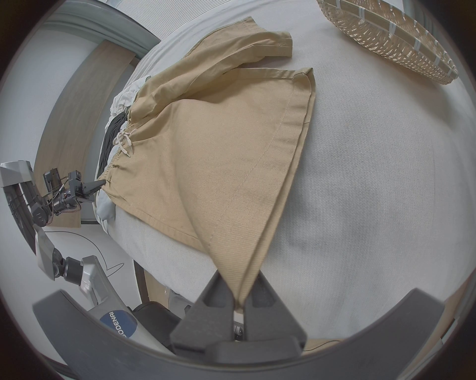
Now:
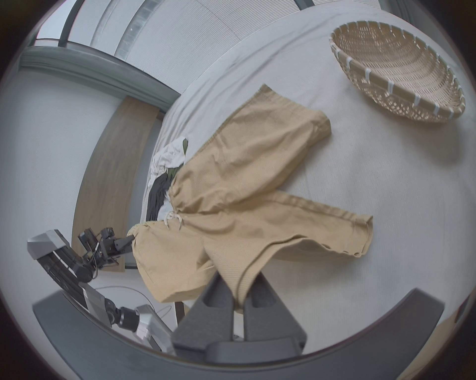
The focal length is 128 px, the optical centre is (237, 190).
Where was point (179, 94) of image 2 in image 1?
[160, 40]
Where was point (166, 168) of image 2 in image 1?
[124, 107]
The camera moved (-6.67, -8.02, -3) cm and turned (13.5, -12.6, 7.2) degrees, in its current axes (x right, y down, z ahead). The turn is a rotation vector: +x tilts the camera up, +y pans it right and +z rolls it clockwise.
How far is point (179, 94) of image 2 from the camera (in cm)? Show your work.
In image 1: (160, 40)
Lens distortion: too large to triangulate
Depth by eye ≈ 100.9 cm
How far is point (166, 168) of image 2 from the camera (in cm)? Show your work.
In image 1: (124, 107)
Lens distortion: too large to triangulate
Depth by eye ≈ 55.8 cm
